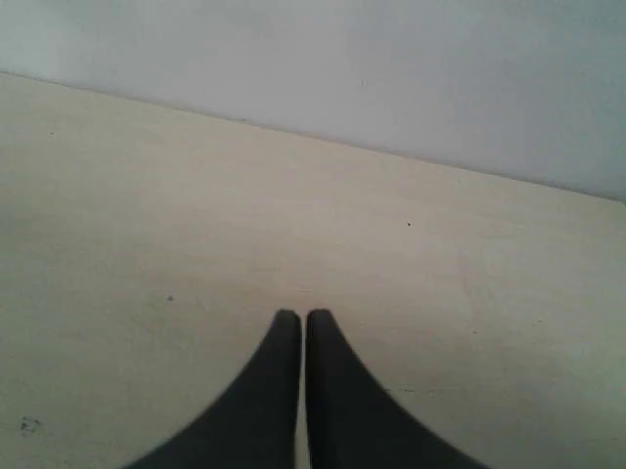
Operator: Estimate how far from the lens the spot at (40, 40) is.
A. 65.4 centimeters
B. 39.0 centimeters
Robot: A.
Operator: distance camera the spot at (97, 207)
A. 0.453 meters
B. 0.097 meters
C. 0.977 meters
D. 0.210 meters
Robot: A.
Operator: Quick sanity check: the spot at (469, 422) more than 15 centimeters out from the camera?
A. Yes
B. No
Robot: A.
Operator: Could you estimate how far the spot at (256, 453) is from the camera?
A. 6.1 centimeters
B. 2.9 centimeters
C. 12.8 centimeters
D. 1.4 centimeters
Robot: A.
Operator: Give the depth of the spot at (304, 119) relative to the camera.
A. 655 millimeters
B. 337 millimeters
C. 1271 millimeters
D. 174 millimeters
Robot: A.
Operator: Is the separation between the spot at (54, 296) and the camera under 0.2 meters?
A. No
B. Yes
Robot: A.
